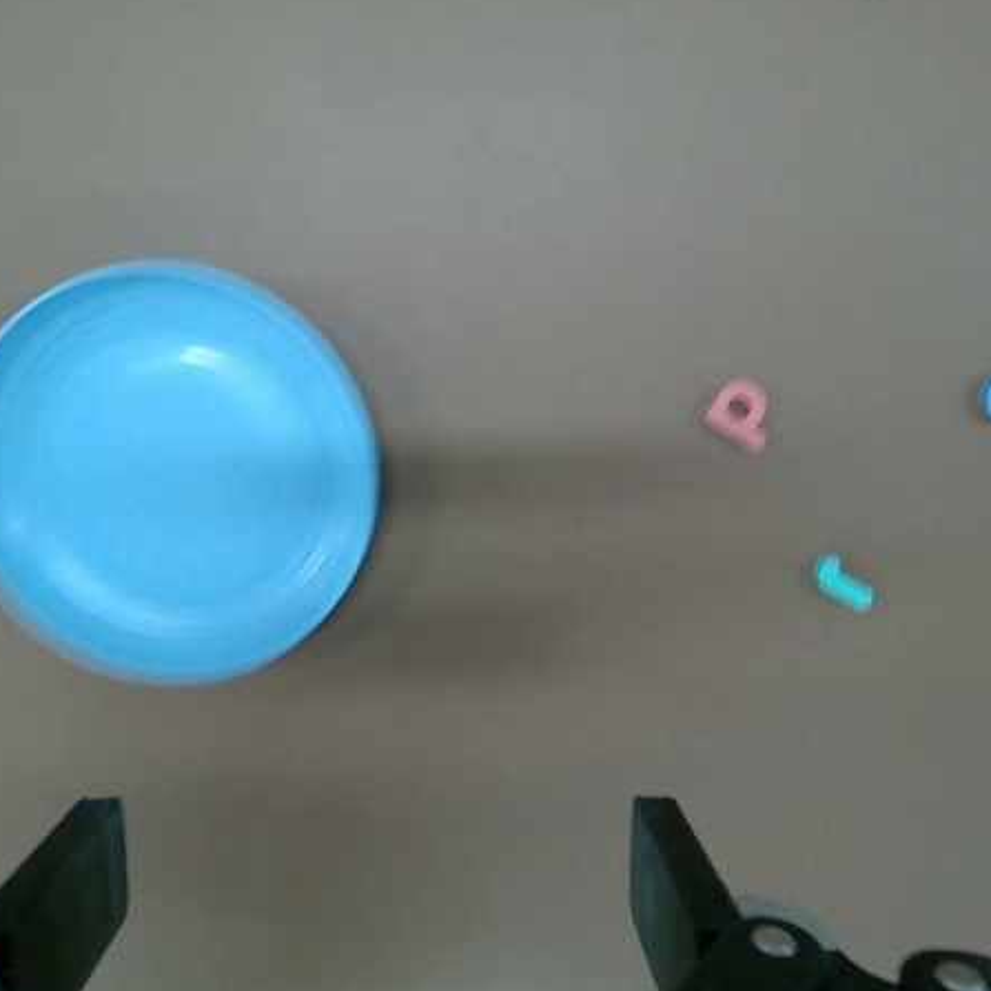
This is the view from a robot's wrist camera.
Operator: how far ahead along the gripper direction is the blue plate at (165, 457)
Measure in m. A rough figure will do. Number only.
Robot: 0.26
Operator: Based on the wrist camera, what up or down move of the end effector aligns it with the blue plate at (165, 457)? Measure in m. A rough figure will do.
Robot: up by 0.06
Operator: Measure the sideways offset of the blue plate at (165, 457) from the jaws. Measure in m. A rough figure will do.
Robot: left by 0.12
